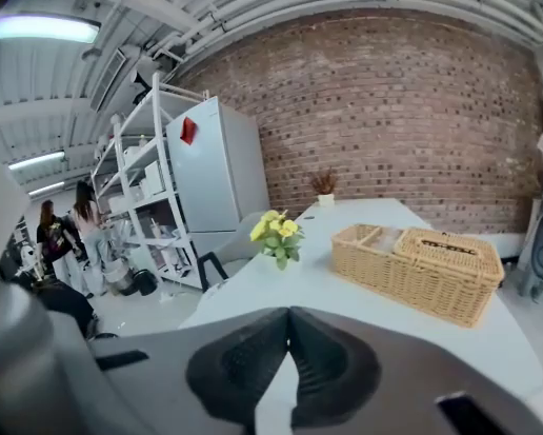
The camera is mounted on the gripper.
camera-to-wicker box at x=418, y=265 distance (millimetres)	173
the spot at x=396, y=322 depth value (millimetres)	174
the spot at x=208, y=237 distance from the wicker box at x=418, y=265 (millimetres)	1226
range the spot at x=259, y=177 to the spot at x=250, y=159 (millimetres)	176
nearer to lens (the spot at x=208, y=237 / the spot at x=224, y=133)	spot at x=224, y=133
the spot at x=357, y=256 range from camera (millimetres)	271
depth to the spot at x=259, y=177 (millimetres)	1344
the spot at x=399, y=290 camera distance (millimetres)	204
